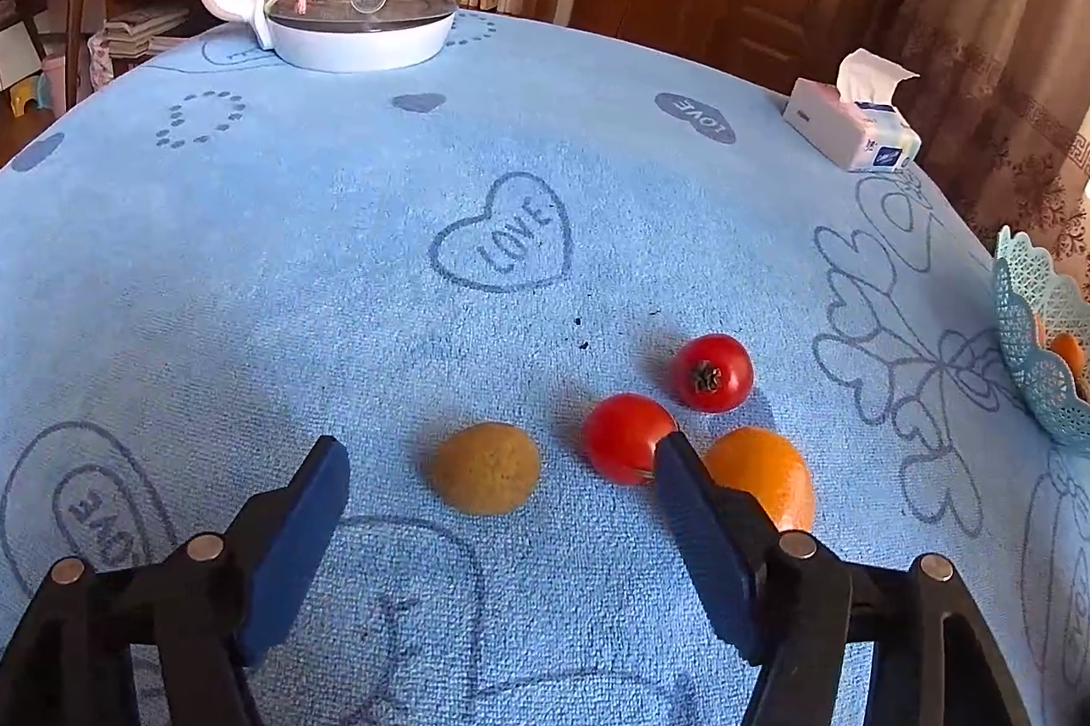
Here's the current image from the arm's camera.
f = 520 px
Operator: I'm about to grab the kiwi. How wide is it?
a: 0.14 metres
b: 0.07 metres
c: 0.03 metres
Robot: c
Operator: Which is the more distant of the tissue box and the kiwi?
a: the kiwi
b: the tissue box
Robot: b
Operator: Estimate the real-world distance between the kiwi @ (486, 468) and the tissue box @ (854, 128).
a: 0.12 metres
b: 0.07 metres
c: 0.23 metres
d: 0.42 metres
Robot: d
